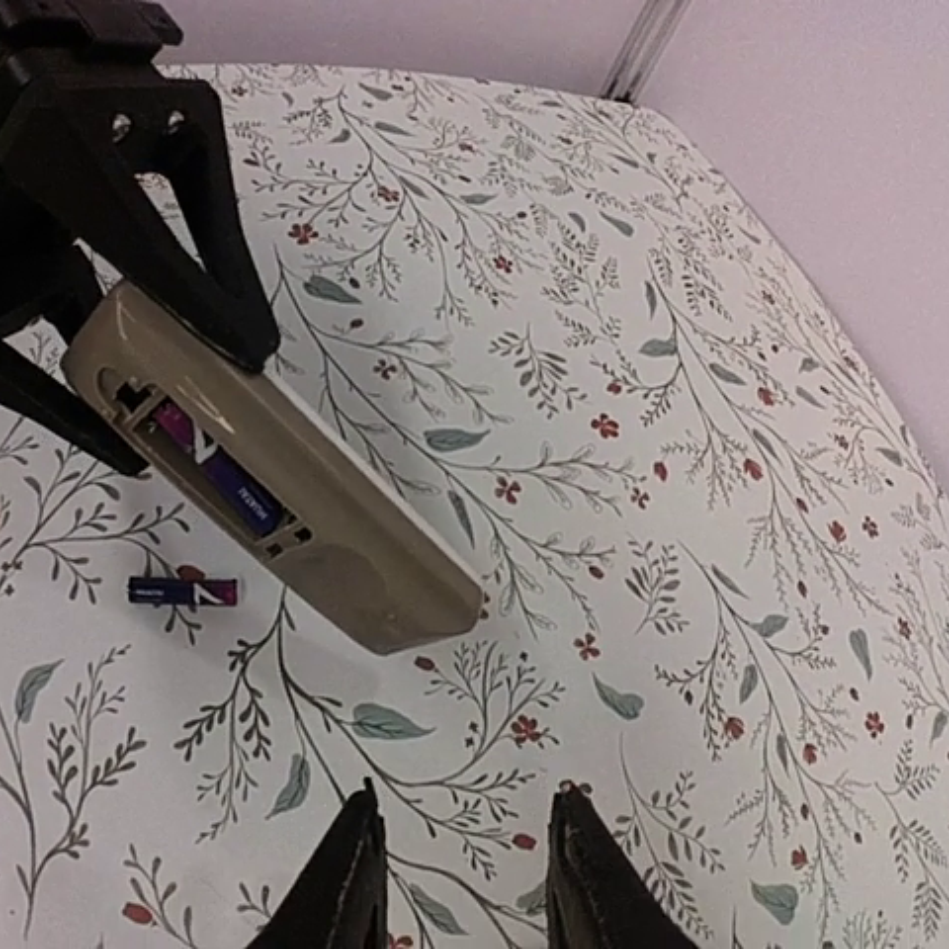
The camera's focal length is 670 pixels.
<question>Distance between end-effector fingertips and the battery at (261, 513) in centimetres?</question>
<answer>about 9.9 cm</answer>
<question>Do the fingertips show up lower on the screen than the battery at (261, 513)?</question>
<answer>yes</answer>
